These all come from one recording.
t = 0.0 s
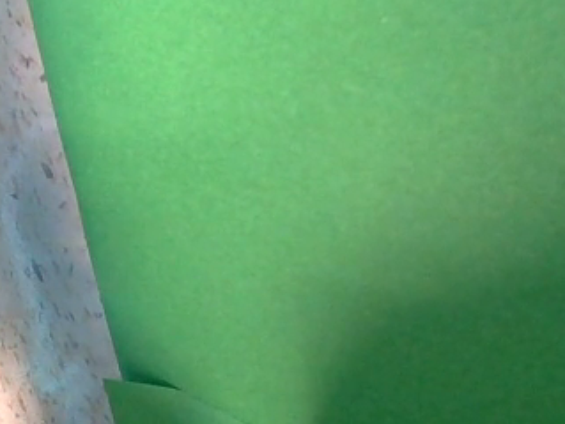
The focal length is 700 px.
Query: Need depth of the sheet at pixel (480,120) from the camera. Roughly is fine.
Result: 6 centimeters.
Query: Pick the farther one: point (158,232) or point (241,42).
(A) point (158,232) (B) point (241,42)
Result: (A) point (158,232)
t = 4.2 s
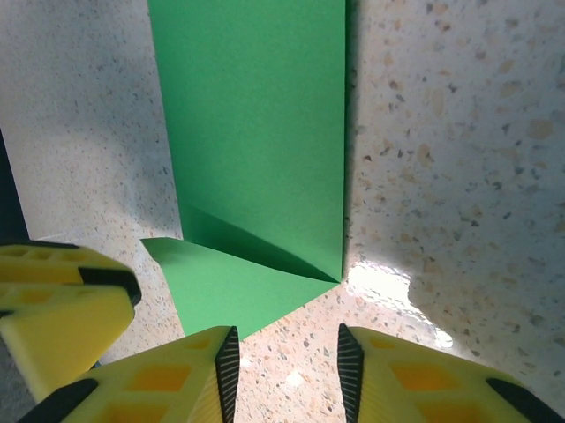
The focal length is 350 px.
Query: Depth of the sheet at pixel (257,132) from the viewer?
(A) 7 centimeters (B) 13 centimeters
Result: (B) 13 centimeters
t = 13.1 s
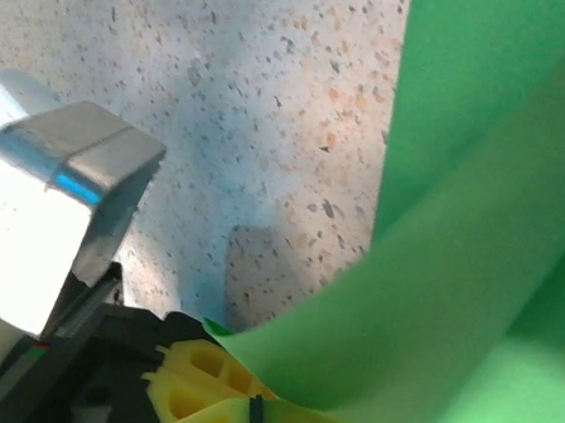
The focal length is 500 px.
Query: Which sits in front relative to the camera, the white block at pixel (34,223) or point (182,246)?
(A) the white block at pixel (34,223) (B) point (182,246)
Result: (A) the white block at pixel (34,223)
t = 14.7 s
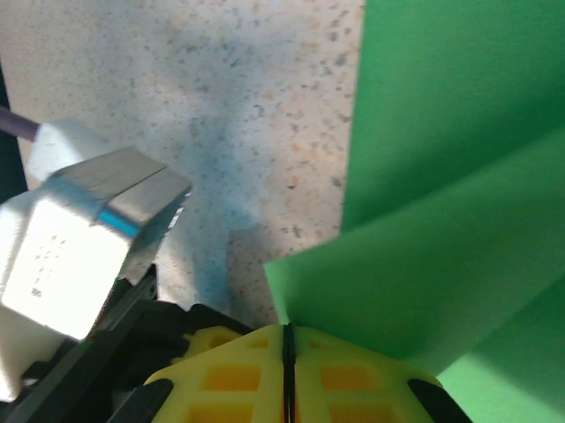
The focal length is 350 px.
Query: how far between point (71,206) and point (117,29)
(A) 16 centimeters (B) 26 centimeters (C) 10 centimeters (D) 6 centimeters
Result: (A) 16 centimeters
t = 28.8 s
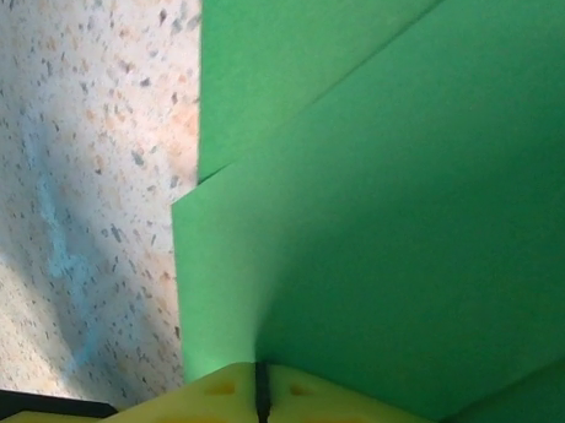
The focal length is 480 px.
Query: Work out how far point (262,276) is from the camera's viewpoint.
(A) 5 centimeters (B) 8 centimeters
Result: (B) 8 centimeters
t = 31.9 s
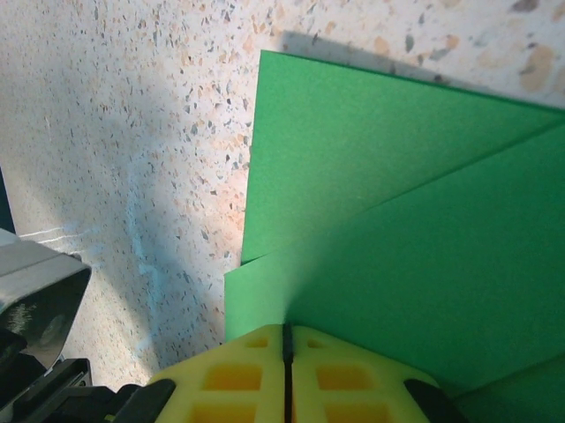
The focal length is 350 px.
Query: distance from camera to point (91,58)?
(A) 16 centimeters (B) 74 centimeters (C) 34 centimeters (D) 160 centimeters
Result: (A) 16 centimeters
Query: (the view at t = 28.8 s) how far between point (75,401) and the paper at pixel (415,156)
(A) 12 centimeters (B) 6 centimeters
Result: (A) 12 centimeters
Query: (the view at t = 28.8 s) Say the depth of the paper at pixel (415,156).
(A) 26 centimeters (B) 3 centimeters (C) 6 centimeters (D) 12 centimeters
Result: (C) 6 centimeters
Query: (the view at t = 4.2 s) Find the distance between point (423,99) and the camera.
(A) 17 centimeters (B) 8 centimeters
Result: (B) 8 centimeters
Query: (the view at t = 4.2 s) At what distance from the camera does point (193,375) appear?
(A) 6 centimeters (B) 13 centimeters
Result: (A) 6 centimeters
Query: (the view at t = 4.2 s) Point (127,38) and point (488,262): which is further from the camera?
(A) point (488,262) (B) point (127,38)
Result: (B) point (127,38)
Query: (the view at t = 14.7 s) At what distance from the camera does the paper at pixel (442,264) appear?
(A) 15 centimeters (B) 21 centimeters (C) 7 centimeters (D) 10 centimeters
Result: (C) 7 centimeters
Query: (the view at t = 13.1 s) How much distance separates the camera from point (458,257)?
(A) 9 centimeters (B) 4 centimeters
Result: (A) 9 centimeters
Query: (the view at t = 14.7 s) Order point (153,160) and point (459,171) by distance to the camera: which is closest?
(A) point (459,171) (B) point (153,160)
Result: (A) point (459,171)
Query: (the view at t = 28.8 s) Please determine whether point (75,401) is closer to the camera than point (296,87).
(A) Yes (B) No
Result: (B) No
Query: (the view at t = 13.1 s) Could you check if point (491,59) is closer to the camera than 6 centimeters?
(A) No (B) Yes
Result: (A) No
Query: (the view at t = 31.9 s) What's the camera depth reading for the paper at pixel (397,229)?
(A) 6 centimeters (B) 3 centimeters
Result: (A) 6 centimeters
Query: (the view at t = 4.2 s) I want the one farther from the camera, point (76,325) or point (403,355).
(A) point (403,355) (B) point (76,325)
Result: (B) point (76,325)
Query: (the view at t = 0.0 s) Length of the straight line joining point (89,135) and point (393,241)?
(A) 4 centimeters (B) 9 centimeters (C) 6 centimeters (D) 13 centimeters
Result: (C) 6 centimeters
